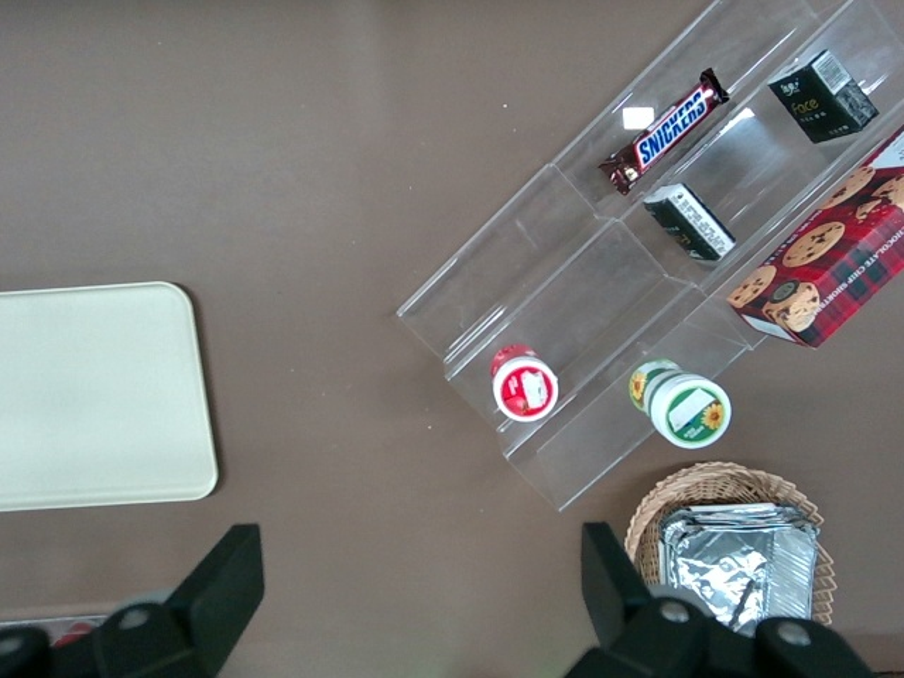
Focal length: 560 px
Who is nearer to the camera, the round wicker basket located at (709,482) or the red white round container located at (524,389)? The red white round container.
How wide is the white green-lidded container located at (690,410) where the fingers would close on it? 4.6 cm.
